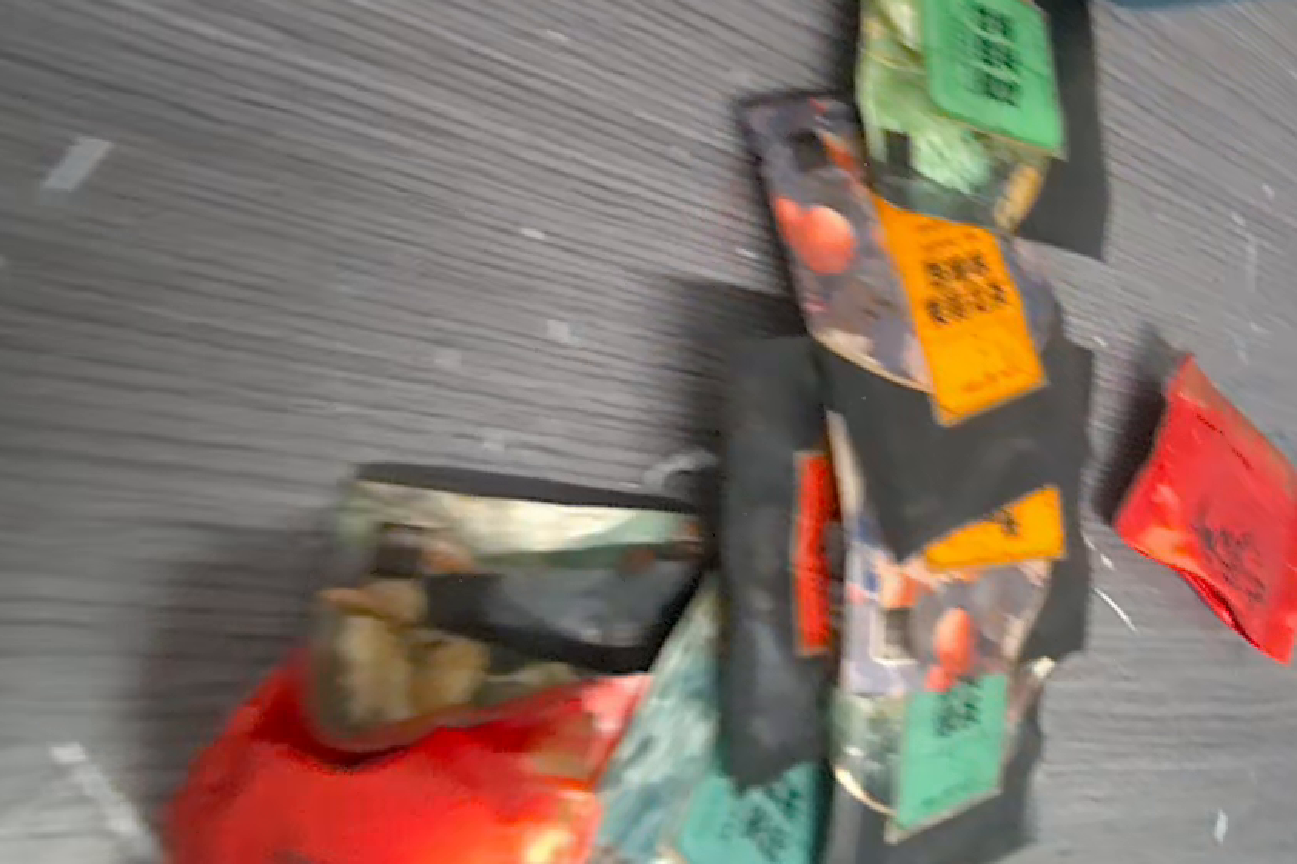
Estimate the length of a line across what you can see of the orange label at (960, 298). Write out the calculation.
Real size ~ 4.0 cm
Edges: (935, 217), (994, 405)
Size in pixels = sqrt((994 - 935)**2 + (405 - 217)**2) = 197 px
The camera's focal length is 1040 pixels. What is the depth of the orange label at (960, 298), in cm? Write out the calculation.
Depth = focal length * real size / size in pixels = 1040 * 4.0 / 197 = 21.1 cm
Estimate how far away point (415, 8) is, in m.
0.171
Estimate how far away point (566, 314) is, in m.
0.189
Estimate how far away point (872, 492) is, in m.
0.200
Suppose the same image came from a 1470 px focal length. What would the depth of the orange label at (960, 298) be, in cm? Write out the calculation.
Depth = focal length * real size / size in pixels = 1470 * 4.0 / 197 = 29.8 cm
